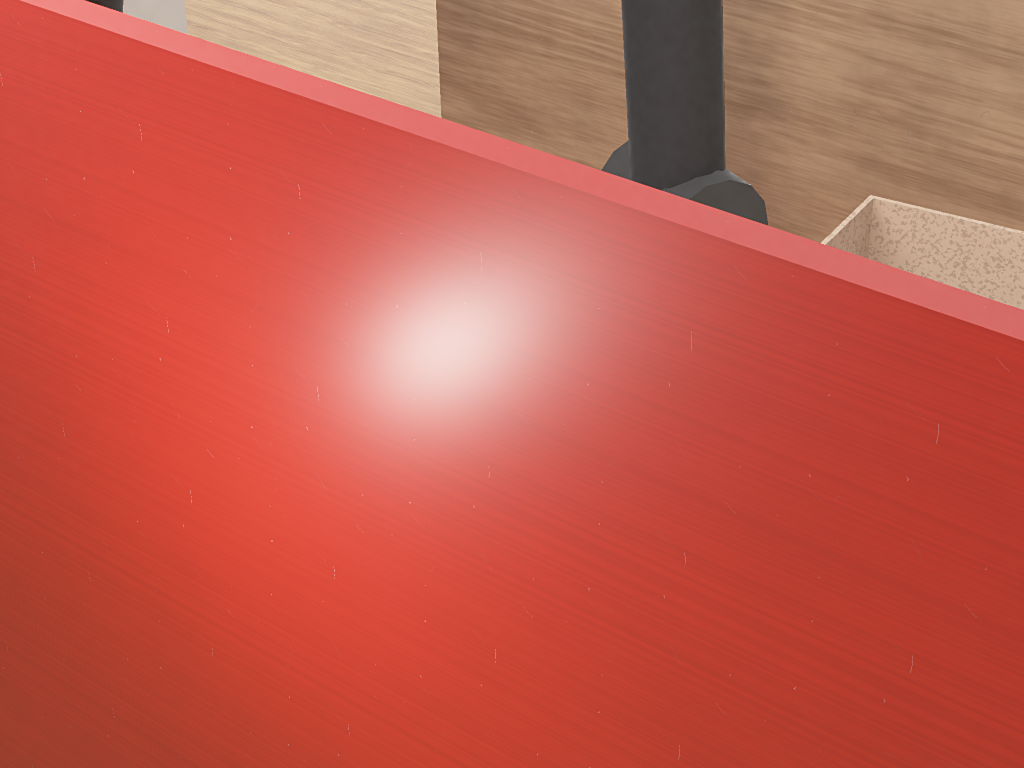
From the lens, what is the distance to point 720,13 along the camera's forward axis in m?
1.51

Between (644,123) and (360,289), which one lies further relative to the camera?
(644,123)

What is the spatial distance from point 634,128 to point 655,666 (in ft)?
2.42

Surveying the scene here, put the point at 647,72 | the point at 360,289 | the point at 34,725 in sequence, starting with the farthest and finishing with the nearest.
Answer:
the point at 647,72, the point at 34,725, the point at 360,289

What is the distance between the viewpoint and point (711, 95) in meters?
1.53

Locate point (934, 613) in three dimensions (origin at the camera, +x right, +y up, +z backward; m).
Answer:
(0.170, -0.092, -0.773)

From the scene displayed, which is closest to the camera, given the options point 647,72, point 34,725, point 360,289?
point 360,289

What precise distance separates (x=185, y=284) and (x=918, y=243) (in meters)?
0.68

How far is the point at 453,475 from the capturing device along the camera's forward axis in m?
0.94

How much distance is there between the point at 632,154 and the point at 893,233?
225 millimetres

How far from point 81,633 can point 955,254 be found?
2.326 ft

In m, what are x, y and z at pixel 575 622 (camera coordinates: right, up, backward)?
(0.031, -0.115, -0.926)

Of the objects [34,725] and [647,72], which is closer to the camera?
[34,725]

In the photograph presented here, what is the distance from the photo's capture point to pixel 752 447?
799 millimetres

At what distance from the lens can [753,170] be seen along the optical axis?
82.04 inches

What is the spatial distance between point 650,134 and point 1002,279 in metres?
0.30

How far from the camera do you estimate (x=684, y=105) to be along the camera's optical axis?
152.3cm

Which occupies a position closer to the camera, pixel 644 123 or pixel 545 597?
pixel 545 597

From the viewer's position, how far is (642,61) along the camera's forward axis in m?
1.51

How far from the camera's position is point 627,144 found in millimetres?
1626

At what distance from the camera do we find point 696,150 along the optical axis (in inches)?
60.91

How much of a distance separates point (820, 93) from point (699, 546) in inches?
48.00

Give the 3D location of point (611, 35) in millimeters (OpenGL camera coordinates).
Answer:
(110, 386, -2132)
